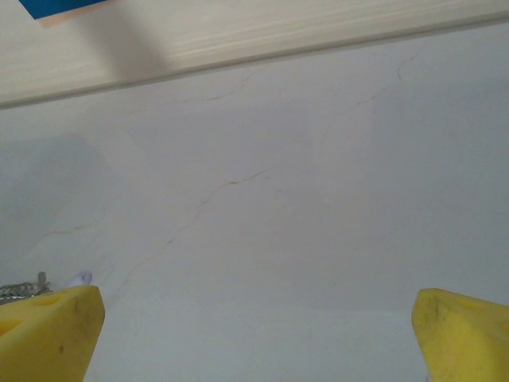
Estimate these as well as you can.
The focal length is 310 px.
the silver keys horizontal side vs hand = left
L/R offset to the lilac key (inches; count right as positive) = -8
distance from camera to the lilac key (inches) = 14
